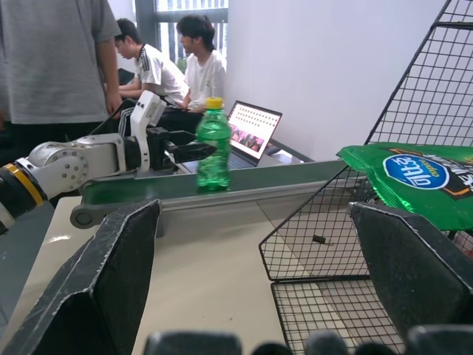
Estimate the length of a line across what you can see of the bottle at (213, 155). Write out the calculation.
Physical span ≈ 15.7 cm
Edge pixels: (213, 97), (213, 190)
Apparent span = 190 − 97 = 93 px
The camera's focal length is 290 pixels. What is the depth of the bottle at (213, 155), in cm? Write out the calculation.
Distance = focal length × physical span / apparent span = 290 × 15.7 / 93 = 49.0 cm
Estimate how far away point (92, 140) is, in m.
0.384
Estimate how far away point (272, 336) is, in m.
0.331
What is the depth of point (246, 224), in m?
0.524
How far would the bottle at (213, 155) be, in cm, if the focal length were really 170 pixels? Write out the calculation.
Distance = focal length × physical span / apparent span = 170 × 15.7 / 93 = 28.7 cm
